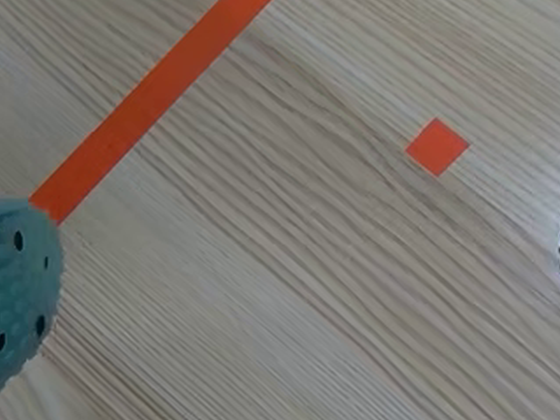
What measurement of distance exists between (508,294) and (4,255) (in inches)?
8.41

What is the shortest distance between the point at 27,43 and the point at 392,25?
0.576 feet

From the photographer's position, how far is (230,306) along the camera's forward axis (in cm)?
29.4

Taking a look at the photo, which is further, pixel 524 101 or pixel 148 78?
pixel 148 78

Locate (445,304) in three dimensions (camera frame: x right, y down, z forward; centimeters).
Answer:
(6.7, 3.9, 27.5)

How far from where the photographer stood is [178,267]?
303 mm

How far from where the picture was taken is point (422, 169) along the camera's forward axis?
0.291 m

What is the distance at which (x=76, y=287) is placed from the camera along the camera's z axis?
1.018ft

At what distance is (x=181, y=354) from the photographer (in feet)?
0.962

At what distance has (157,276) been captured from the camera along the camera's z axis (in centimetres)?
30.4

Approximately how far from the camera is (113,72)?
1.095 feet

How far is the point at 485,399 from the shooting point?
26.2 centimetres

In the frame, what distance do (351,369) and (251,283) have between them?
0.055 meters

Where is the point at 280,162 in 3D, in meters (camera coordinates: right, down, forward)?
(0.001, -0.021, 0.306)

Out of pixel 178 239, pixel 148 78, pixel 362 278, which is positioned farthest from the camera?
pixel 148 78

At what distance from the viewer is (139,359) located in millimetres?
297

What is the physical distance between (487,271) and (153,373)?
144 millimetres

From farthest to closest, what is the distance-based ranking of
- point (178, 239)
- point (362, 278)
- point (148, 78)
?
point (148, 78) → point (178, 239) → point (362, 278)

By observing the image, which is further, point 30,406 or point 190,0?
point 190,0

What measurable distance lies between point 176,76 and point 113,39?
0.126 ft

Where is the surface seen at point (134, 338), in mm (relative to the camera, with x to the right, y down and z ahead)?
(-60, 54, 299)

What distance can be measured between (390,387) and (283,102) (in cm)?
13.3
